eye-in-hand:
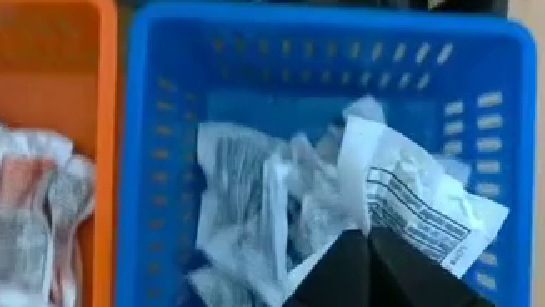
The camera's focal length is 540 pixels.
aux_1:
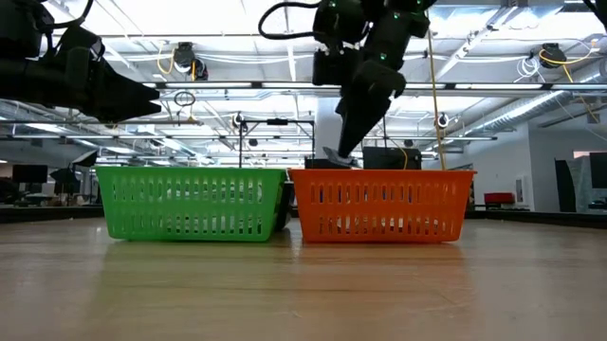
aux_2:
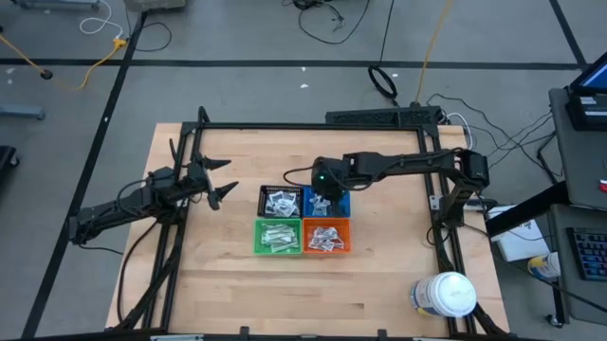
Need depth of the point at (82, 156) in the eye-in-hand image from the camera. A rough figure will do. 0.20 m.
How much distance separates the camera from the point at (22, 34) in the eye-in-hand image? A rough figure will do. 0.17 m.
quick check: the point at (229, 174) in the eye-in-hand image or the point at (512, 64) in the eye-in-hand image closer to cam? The point at (512, 64) in the eye-in-hand image.
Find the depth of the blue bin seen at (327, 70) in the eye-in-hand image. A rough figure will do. 0.18 m.
